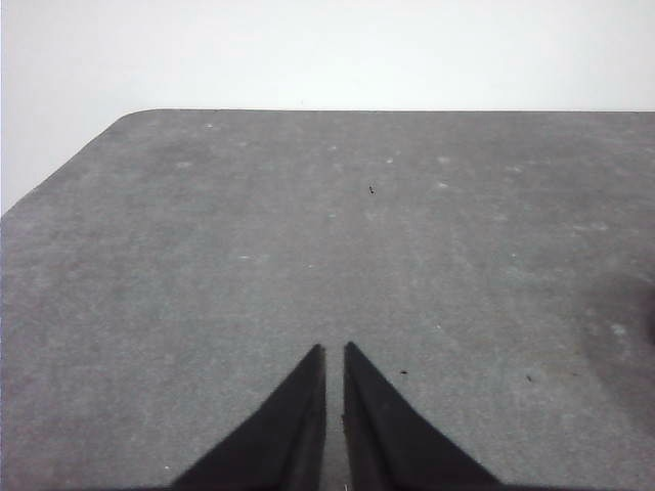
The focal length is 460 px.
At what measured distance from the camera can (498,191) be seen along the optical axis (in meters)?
0.48

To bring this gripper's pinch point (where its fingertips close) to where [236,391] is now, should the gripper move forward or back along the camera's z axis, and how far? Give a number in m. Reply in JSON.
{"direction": "forward", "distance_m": 0.137}

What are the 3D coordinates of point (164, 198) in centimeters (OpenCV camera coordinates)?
(-16.8, -4.6, 45.9)

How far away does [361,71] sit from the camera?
26.80 inches

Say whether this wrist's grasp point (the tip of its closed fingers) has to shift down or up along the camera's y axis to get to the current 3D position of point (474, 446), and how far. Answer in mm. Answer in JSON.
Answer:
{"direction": "down", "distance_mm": 71}

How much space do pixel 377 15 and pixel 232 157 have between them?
11.44 inches

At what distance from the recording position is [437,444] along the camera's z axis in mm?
76

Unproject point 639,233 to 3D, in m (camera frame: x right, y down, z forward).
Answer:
(0.267, -0.011, 0.411)

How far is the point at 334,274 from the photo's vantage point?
355mm

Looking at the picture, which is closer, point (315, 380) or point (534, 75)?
point (315, 380)

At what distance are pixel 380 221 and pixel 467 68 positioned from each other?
0.38 m

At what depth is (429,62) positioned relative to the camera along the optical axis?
0.68 m

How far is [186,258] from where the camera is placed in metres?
0.37

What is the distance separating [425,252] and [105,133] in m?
0.47

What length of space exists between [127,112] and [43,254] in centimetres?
39.8

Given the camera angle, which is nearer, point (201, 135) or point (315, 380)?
point (315, 380)

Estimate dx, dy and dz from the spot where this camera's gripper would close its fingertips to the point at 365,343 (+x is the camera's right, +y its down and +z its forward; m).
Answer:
(0.018, 0.032, 0.170)

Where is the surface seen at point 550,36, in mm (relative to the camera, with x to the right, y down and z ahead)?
(304, -298, 662)

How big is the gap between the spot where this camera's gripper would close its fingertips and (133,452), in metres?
0.16

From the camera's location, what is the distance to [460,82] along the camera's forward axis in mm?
695

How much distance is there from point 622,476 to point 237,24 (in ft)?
2.13

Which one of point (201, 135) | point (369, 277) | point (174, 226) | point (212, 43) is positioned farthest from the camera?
point (212, 43)

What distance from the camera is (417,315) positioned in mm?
316

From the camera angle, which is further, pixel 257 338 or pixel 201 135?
pixel 201 135

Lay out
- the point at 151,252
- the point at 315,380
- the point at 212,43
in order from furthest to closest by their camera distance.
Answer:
the point at 212,43
the point at 151,252
the point at 315,380

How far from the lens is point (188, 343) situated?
292 millimetres

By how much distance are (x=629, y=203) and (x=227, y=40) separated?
540mm
